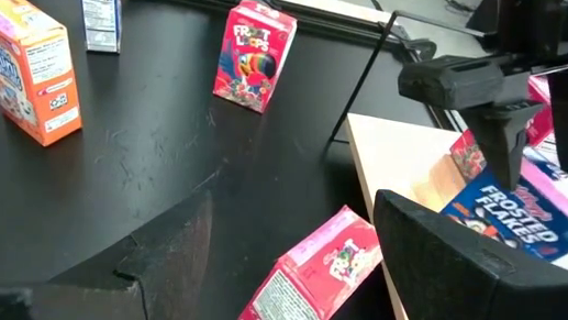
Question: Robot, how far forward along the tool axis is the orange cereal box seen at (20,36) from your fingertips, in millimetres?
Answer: 195 mm

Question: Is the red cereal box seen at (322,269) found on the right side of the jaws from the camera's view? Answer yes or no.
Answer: Yes

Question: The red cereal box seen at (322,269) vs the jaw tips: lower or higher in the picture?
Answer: Lower

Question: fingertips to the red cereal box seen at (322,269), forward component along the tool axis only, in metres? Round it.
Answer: 0.07 m

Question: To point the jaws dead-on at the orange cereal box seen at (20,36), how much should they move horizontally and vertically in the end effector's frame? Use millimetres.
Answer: Left: 206 mm, up: 40 mm

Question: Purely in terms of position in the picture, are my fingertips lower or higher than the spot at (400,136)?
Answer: Lower

